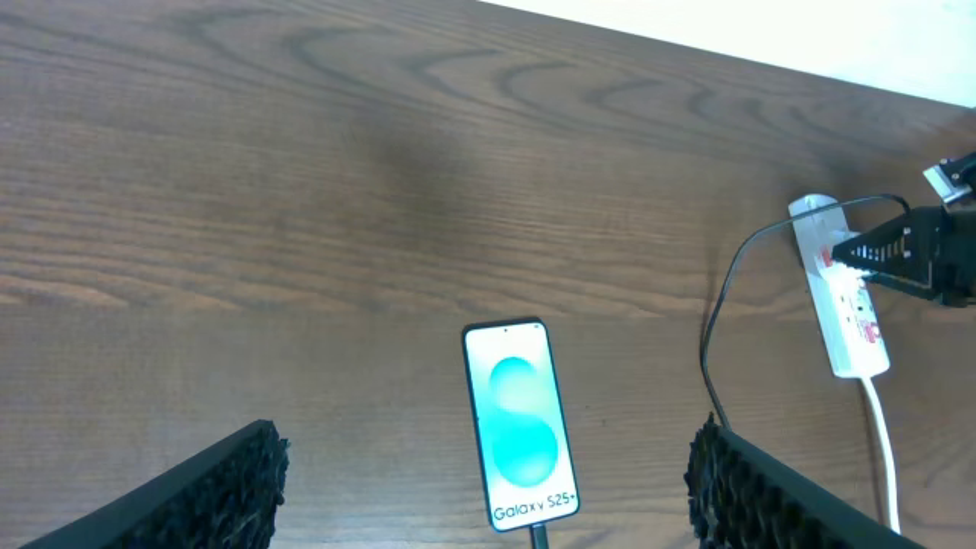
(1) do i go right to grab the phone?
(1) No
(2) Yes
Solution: 2
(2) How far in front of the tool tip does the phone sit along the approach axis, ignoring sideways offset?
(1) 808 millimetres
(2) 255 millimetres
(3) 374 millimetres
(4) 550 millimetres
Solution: 2
